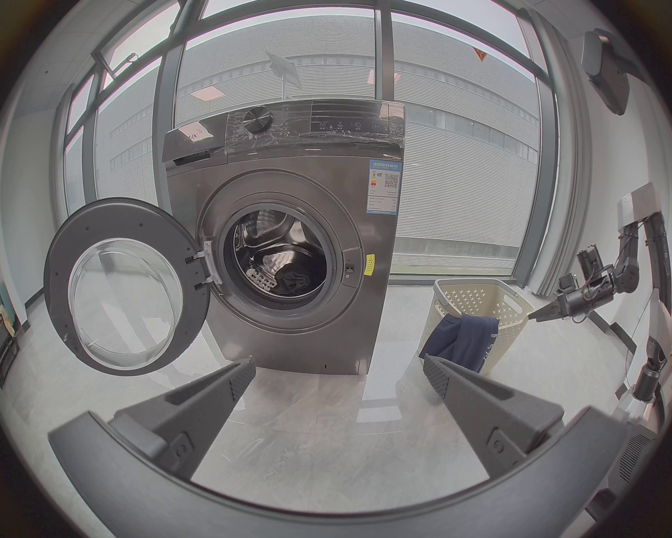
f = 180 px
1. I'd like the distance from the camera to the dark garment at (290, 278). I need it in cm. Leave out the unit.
58.9
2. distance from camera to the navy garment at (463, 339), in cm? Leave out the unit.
41.9
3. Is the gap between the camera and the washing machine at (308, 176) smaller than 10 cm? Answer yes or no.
No.
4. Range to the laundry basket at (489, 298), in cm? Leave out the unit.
66.1
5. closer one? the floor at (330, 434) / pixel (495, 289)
floor at (330, 434)
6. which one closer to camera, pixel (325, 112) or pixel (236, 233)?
pixel (325, 112)
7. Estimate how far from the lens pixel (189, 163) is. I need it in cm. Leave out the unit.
32.5
